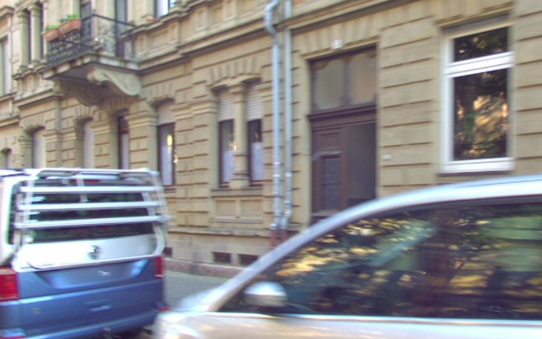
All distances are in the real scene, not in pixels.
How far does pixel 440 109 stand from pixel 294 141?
2.85m

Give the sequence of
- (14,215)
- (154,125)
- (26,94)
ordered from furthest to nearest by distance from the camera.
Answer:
(26,94), (154,125), (14,215)

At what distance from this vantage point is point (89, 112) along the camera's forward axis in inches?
604

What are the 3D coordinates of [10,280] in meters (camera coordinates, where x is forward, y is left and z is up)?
(5.00, 2.33, -0.98)

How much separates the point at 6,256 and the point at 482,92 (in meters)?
9.26

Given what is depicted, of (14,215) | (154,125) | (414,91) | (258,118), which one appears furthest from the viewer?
(154,125)

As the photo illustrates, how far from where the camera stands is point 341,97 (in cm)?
945

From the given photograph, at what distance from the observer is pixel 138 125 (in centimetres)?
1363

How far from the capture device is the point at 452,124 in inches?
314

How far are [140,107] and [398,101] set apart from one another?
7236 millimetres

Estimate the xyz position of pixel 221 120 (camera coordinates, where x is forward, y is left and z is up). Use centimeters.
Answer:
(1156, 102, 97)

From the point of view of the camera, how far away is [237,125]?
10.9 metres

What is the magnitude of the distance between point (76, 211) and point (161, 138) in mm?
8223

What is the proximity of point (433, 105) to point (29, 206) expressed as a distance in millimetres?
5555

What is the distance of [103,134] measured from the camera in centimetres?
1490

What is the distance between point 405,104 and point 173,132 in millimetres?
6530

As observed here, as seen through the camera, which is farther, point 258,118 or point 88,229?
point 258,118

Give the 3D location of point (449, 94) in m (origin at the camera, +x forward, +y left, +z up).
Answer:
(8.04, -2.66, 1.09)

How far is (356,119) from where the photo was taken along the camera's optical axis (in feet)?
30.1

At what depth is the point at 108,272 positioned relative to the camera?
553 centimetres

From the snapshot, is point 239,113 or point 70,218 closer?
point 70,218

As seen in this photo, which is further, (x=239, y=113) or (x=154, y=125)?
(x=154, y=125)

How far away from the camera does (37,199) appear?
204 inches
